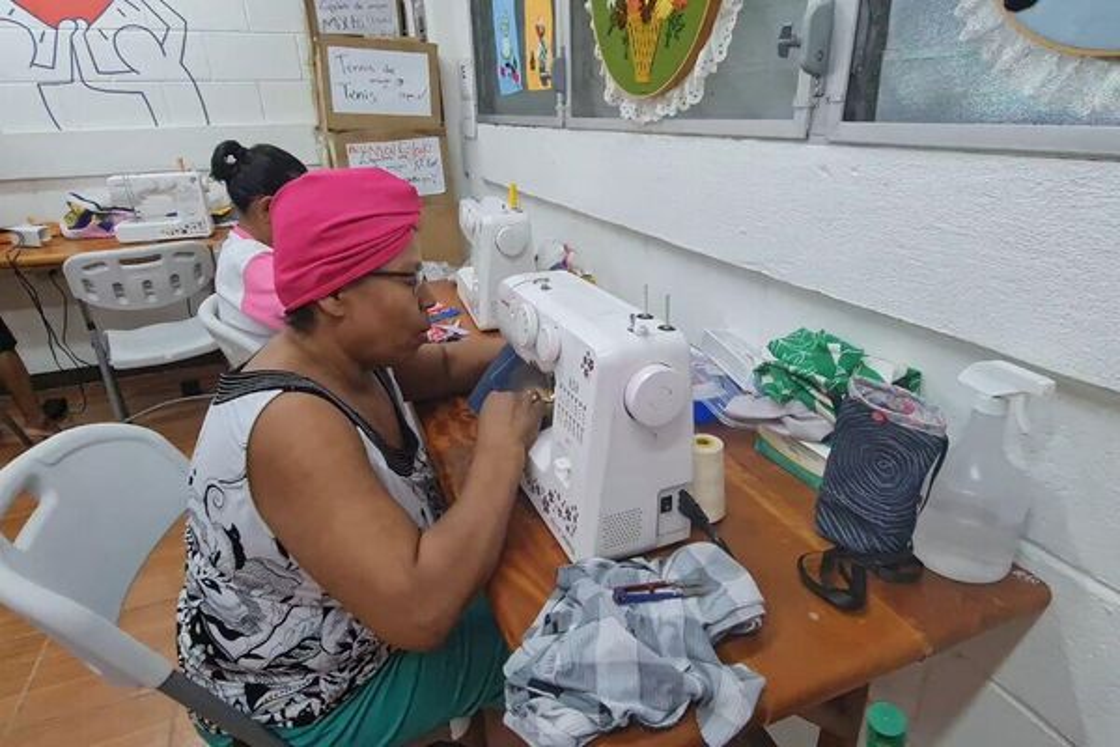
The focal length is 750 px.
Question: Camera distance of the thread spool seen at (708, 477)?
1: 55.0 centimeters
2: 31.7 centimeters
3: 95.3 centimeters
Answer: 3

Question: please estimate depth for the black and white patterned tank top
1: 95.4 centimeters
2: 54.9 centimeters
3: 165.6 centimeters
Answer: 1

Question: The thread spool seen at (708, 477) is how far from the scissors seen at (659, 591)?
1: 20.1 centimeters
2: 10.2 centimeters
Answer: 1

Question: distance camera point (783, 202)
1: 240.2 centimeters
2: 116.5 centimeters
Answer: 2

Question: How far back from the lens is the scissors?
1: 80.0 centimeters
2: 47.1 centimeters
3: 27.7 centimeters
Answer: 1

